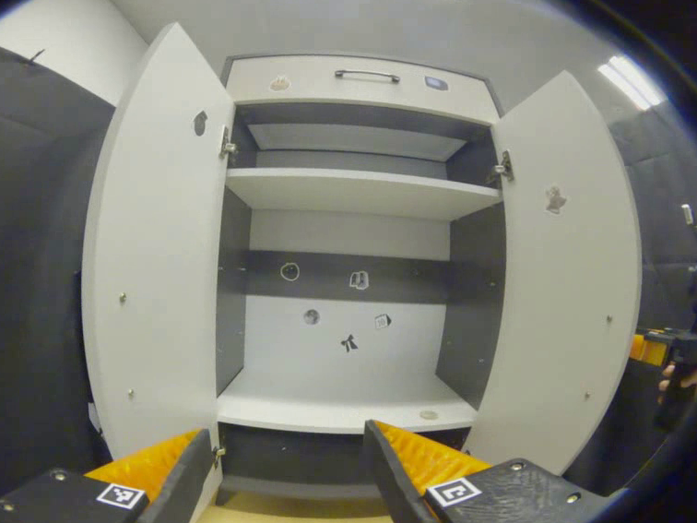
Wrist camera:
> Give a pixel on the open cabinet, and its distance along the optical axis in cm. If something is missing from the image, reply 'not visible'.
column 354, row 221, 72.1 cm
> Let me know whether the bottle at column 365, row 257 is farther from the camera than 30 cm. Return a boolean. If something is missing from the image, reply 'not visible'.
not visible
